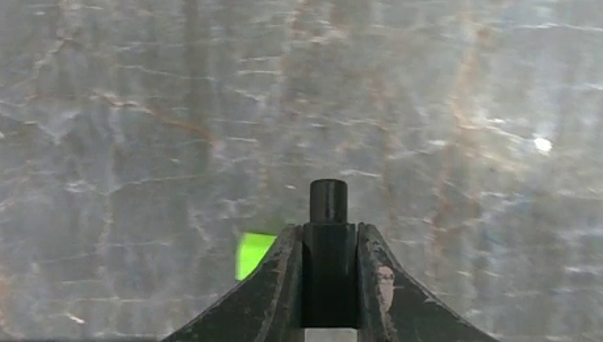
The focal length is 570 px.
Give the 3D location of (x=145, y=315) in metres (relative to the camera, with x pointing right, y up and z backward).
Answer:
(-0.056, -0.052, -0.209)

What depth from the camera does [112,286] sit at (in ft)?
0.68

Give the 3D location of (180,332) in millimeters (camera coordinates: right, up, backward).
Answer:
(-17, -23, -84)

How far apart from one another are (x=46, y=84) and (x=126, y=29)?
33 millimetres

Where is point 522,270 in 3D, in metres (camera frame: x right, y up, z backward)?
(0.075, -0.033, -0.187)

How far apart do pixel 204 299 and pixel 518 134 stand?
12.1 cm

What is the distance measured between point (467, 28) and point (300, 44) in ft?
0.17

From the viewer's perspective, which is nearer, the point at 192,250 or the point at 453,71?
the point at 453,71

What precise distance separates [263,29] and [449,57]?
0.06m

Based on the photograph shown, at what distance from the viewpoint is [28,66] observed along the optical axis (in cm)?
18.7

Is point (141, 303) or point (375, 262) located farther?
point (141, 303)

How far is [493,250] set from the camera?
0.19 m

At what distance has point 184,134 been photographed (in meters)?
0.19

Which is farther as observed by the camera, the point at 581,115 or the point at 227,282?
the point at 227,282

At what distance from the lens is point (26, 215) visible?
0.665ft

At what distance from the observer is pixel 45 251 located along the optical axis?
20.6 cm

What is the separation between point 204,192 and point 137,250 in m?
0.03

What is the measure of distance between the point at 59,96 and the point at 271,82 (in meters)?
0.07

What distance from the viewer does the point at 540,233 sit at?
183mm

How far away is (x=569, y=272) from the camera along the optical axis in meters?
0.19

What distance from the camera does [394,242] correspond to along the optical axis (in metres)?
0.19

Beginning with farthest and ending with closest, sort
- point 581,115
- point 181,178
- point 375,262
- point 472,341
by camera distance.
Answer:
point 181,178
point 581,115
point 375,262
point 472,341

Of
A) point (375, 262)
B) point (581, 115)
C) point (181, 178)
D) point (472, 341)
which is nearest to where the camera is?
point (472, 341)
